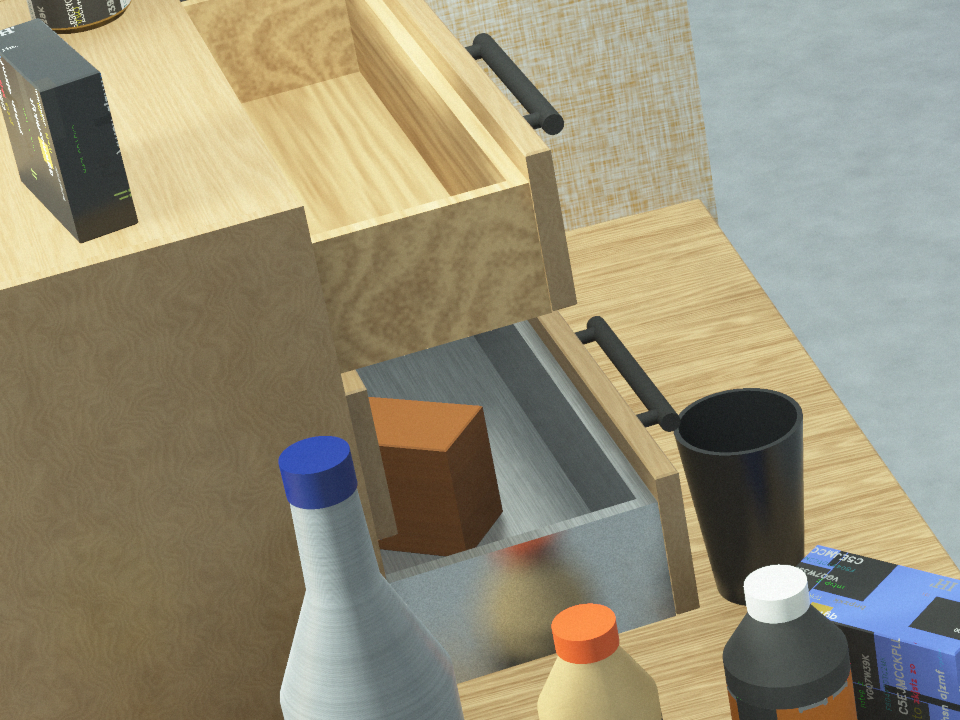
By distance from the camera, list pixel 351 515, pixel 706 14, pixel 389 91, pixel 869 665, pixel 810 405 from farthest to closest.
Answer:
pixel 706 14 > pixel 810 405 > pixel 389 91 > pixel 869 665 > pixel 351 515

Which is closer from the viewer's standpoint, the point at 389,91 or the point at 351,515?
the point at 351,515

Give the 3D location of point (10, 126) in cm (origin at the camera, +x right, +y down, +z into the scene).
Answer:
(-21.1, -10.5, 124.6)

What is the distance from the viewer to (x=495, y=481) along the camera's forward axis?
145.0 cm

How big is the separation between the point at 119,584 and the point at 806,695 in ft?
1.072

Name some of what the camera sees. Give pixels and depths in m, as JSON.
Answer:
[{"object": "bottle", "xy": [787, 654], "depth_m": 1.305}]

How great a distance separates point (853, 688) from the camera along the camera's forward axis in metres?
1.339

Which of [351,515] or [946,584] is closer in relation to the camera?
[351,515]

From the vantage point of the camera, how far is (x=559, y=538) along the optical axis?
131.8cm

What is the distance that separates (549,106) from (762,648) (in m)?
0.282

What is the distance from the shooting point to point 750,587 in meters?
1.312

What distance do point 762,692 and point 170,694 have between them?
10.94 inches

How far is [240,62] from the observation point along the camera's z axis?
152.9cm

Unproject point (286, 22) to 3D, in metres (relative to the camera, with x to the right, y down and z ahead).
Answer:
(-0.106, -0.186, 1.526)

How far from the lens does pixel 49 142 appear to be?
118.2 centimetres

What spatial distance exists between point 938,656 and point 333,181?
0.388 metres

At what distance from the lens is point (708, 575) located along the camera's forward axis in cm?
155.9

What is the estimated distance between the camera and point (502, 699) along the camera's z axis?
148.8cm
